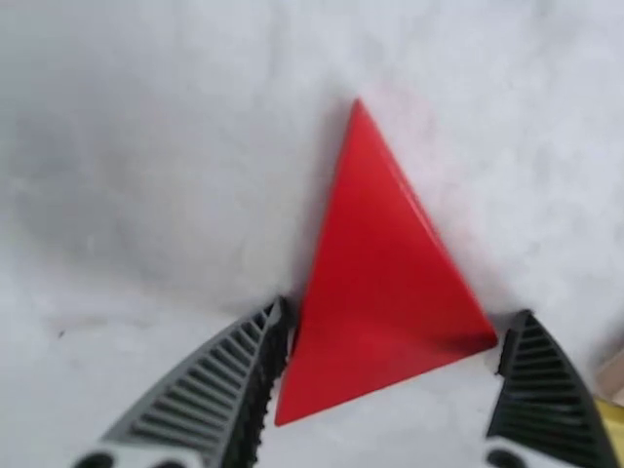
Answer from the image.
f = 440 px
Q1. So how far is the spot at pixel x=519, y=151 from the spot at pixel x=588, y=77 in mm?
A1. 17

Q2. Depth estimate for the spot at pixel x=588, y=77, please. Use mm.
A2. 82

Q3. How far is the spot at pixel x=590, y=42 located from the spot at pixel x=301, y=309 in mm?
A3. 84

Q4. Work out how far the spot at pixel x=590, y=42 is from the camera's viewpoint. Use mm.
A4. 79

